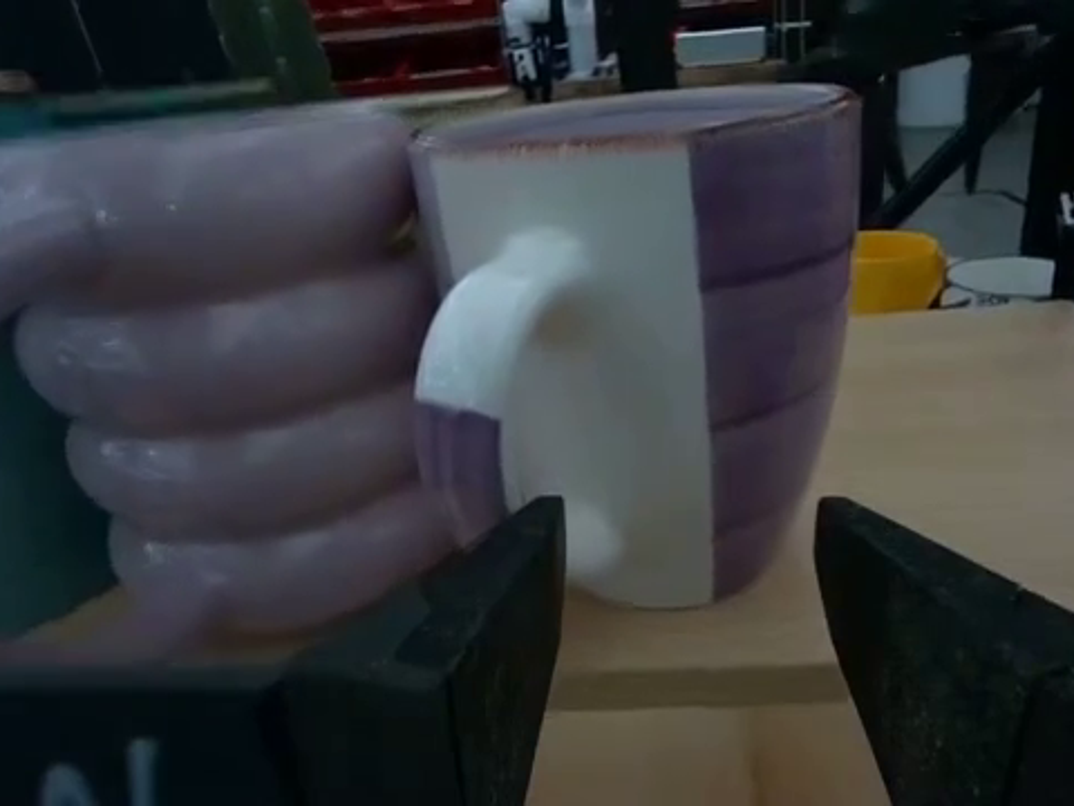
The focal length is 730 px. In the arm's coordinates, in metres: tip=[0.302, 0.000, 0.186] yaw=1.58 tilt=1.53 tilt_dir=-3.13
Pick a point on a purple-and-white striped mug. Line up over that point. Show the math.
Purple-and-white striped mug: pixel (667, 336)
Spot straight below the gripper: (718, 759)
Offset right in the image ~ -0.003 m
Offset up in the image ~ 0.020 m
Image right, in the arm's axes = (cos(yaw), sin(yaw)) = (cos(1.58), sin(1.58)) = (-0.009, 1.000)
Image up, in the arm's axes = (-sin(yaw), cos(yaw)) = (-1.000, -0.009)
Move = offset right * image right + offset up * image up = -0.003 * (-0.009, 1.000) + 0.020 * (-1.000, -0.009) = (-0.020, -0.003) m
Goal = tip + move = (0.302, 0.000) + (-0.020, -0.003) = (0.282, -0.003) m
Length of the move = sqrt((-0.020)**2 + (-0.003)**2) = 0.02022 m
Lined up before moving (within 0.02 m)? 0.02022 >= 0.02, so no
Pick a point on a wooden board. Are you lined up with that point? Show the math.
Wooden board: pixel (992, 480)
Spot straight below the gripper: (718, 759)
Offset right in the image ~ 0.084 m
Offset up in the image ~ 0.083 m
Image right, in the arm's axes = (cos(yaw), sin(yaw)) = (cos(1.58), sin(1.58)) = (-0.009, 1.000)
Image up, in the arm's axes = (-sin(yaw), cos(yaw)) = (-1.000, -0.009)
Move = offset right * image right + offset up * image up = 0.084 * (-0.009, 1.000) + 0.083 * (-1.000, -0.009) = (-0.084, 0.083) m
Goal = tip + move = (0.302, 0.000) + (-0.084, 0.083) = (0.218, 0.083) m
Length of the move = sqrt((-0.084)**2 + 0.083**2) = 0.118 m
Lined up (within 0.02 m)? 0.118 >= 0.02, so no
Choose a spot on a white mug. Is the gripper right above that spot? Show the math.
White mug: pixel (1003, 278)
Spot straight below the gripper: (718, 759)
Offset right in the image ~ 0.212 m
Offset up in the image ~ 0.357 m
Image right, in the arm's axes = (cos(yaw), sin(yaw)) = (cos(1.58), sin(1.58)) = (-0.009, 1.000)
Image up, in the arm's axes = (-sin(yaw), cos(yaw)) = (-1.000, -0.009)
Move = offset right * image right + offset up * image up = 0.212 * (-0.009, 1.000) + 0.357 * (-1.000, -0.009) = (-0.359, 0.209) m
Goal = tip + move = (0.302, 0.000) + (-0.359, 0.209) = (-0.057, 0.209) m
Length of the move = sqrt((-0.359)**2 + 0.209**2) = 0.415 m
Lined up (within 0.02 m)? 0.415 >= 0.02, so no
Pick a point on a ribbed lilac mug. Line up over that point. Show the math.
Ribbed lilac mug: pixel (189, 381)
Spot straight below the gripper: (718, 759)
Offset right in the image ~ -0.091 m
Offset up in the image ~ 0.029 m
Image right, in the arm's axes = (cos(yaw), sin(yaw)) = (cos(1.58), sin(1.58)) = (-0.009, 1.000)
Image up, in the arm's axes = (-sin(yaw), cos(yaw)) = (-1.000, -0.009)
Move = offset right * image right + offset up * image up = -0.091 * (-0.009, 1.000) + 0.029 * (-1.000, -0.009) = (-0.028, -0.091) m
Goal = tip + move = (0.302, 0.000) + (-0.028, -0.091) = (0.274, -0.091) m
Length of the move = sqrt((-0.028)**2 + (-0.091)**2) = 0.095 m
Lined up before moving (within 0.02 m)? 0.095 >= 0.02, so no
